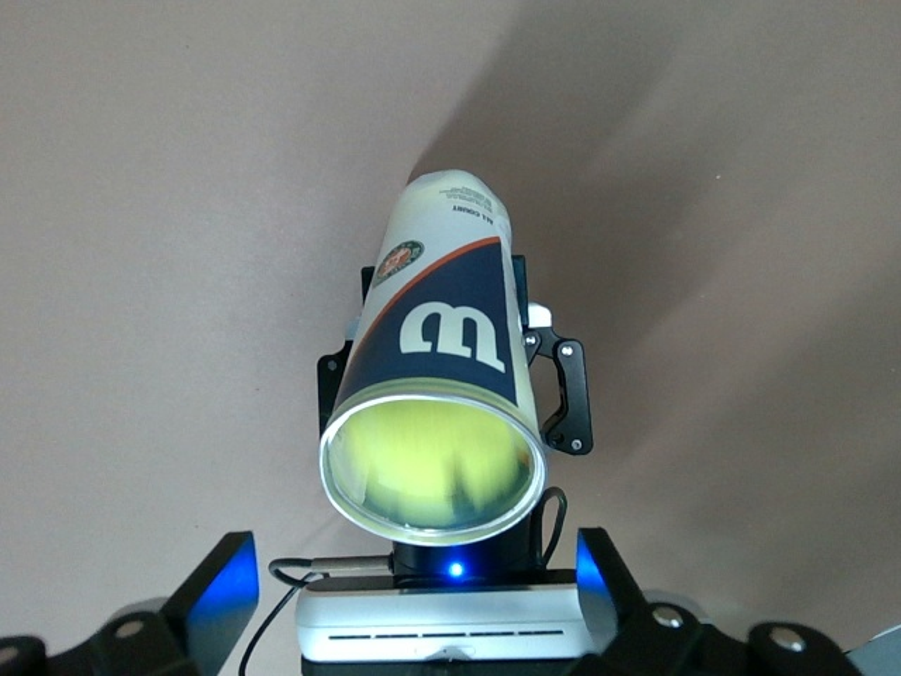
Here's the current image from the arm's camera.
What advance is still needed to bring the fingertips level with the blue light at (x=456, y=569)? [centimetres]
4.2 centimetres.
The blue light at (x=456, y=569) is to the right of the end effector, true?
Yes.
